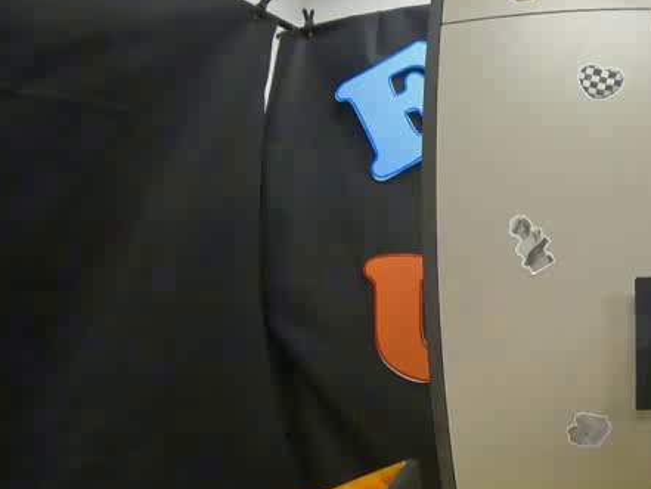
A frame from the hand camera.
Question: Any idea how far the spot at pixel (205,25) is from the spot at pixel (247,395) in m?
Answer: 0.937

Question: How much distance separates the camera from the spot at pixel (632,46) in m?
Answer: 0.410

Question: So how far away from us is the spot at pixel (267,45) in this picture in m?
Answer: 1.144

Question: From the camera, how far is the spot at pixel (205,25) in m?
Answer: 0.998

